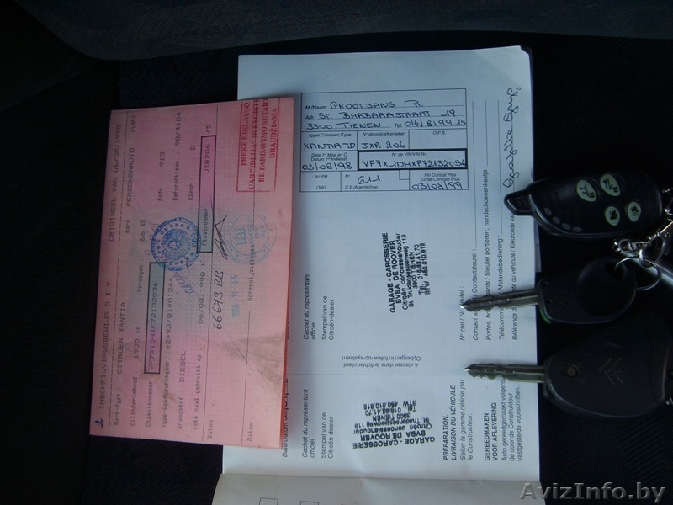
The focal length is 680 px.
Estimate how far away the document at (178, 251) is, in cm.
33.0
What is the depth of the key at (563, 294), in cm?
31.6
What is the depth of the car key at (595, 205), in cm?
31.6
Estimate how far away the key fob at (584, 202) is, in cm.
31.6
